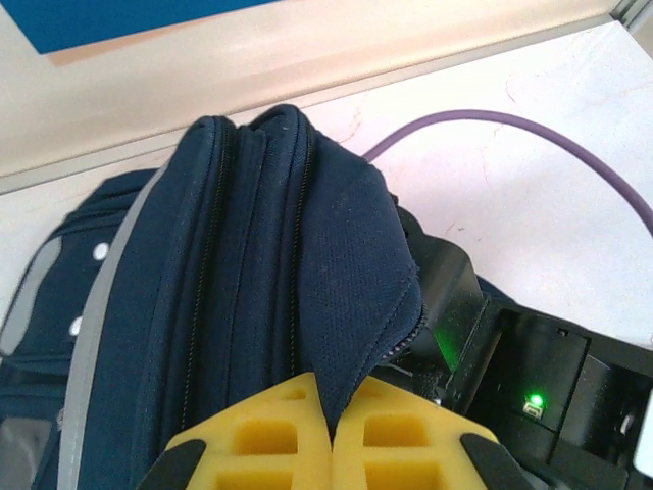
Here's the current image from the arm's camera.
### Depth-wise, the spot at pixel (271, 43) or the spot at pixel (465, 109): which comes first? Reply in plain English.
The spot at pixel (271, 43) sits closer.

### I'm wondering how far the spot at pixel (112, 169) is from the spot at pixel (122, 156). Reply in plain English.
Straight line: 2.1cm.

### Can you tell if the spot at pixel (564, 198) is more than 24cm away from the camera? Reply YES or NO.
YES

### Find the real distance, not the image one, between the spot at pixel (465, 109) and the spot at pixel (564, 198). Reply in plain English.
Around 17.0cm.

### Can you measure the spot at pixel (124, 69) to the spot at pixel (564, 271)? Reply in plain English.
Roughly 52.9cm.

### Compare the depth of the spot at pixel (112, 169) and the spot at pixel (124, 69). Which is farther? Reply in plain English.
Farther: the spot at pixel (112, 169)

